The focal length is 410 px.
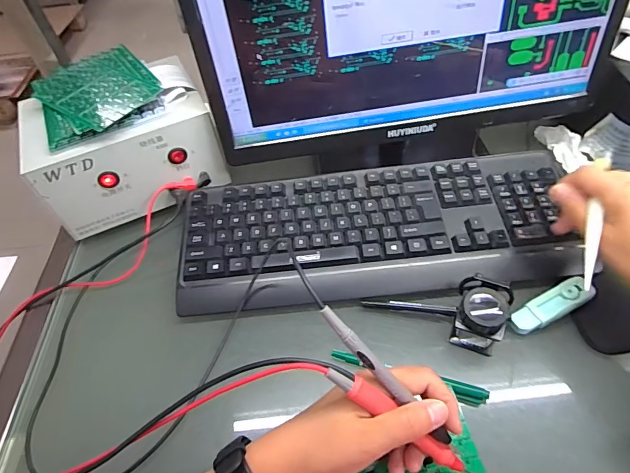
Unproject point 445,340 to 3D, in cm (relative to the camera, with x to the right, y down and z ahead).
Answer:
(12.7, 10.1, 40.0)

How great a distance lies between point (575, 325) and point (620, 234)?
4.56 inches

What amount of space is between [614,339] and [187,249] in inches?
16.94

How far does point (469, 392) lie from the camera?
1.177ft

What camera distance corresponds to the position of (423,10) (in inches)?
15.89

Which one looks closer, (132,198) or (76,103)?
(76,103)

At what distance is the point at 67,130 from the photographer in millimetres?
432

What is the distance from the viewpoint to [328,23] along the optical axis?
1.319ft

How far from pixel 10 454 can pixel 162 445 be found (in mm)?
138

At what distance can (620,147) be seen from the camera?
0.47 m

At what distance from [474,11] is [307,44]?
0.17 metres

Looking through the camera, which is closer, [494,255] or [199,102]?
[494,255]

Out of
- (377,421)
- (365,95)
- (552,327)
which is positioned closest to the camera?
(377,421)

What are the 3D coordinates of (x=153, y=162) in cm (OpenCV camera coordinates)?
(-18.6, -8.5, 47.6)

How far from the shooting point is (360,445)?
263 millimetres

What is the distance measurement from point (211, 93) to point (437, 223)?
0.910 ft

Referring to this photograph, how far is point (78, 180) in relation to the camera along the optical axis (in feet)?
1.48

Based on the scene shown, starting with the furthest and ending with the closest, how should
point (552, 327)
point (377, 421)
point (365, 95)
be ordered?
point (365, 95) > point (552, 327) > point (377, 421)

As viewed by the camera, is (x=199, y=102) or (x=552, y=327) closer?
(x=552, y=327)

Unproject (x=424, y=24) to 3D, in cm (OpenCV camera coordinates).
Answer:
(10.9, -21.1, 41.2)

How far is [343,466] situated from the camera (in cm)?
26.5

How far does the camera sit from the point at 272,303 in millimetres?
426

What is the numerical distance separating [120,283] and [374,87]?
505 mm
